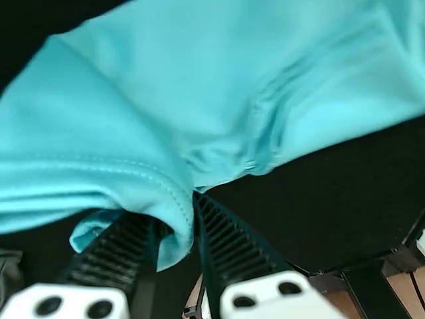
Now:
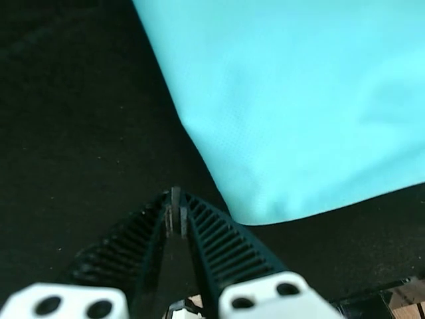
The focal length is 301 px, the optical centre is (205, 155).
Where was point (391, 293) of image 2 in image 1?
[383, 261]
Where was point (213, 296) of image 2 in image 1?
on the gripper
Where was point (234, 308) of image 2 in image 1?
on the gripper
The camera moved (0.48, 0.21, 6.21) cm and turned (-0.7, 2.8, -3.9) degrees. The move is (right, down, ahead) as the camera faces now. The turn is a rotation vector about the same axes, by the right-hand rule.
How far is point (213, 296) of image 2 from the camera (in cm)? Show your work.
In image 1: it moves with the camera, so can't triangulate
Depth by eye ≈ 8.0 cm
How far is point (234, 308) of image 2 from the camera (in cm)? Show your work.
In image 1: it moves with the camera, so can't triangulate
Depth by eye ≈ 7.5 cm
